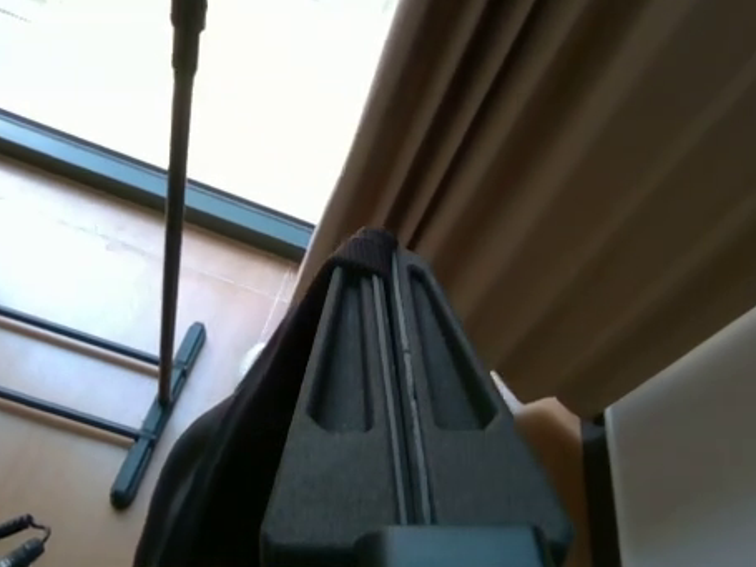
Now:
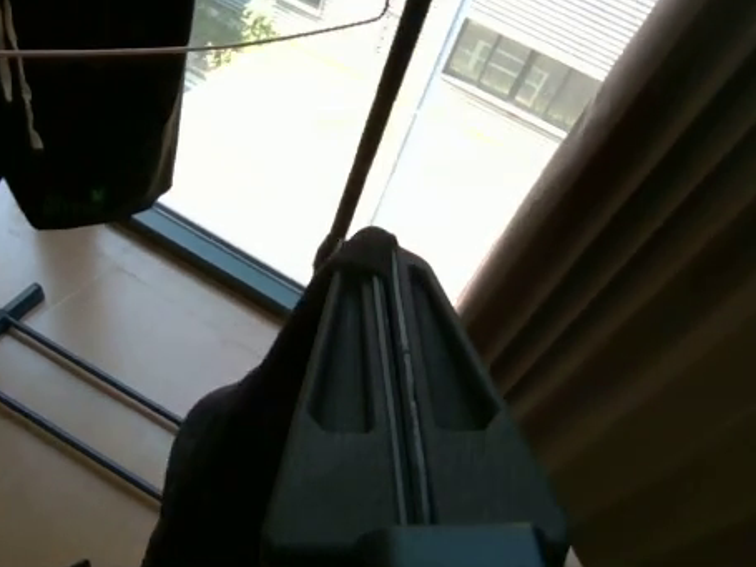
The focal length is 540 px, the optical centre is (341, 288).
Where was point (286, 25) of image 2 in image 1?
out of view
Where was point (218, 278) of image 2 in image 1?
[89, 182]
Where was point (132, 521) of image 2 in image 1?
[30, 445]
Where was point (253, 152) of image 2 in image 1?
[99, 23]
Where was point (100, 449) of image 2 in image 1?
out of view
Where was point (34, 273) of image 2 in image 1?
out of view
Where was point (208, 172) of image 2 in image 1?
[53, 61]
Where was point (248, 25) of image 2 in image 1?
out of view
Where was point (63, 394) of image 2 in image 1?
out of view
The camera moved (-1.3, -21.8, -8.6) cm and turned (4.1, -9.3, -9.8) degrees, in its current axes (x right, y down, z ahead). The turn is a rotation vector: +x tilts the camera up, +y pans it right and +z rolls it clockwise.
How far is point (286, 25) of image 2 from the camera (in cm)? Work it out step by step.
Match in image 1: out of view, so can't triangulate
Depth: about 113.6 cm
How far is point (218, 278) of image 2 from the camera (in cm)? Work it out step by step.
Match in image 1: (89, 182)
Lens distortion: small
Without the rotation = (89, 182) rotated by (-4.1, 9.3, 9.8) degrees = (208, 195)
Disparity in y = 195 - 278 = -83 px
Pixels from centre = 195 - 288 = -93 px
Depth = (focal length * move down - pixels from centre * move ahead) / disparity = (540 * (-21.8) - (-93) * (-8.6)) / (-83) = (-11772 - 799.8) / (-83) = -12571.8 / (-83) = 151.5 cm
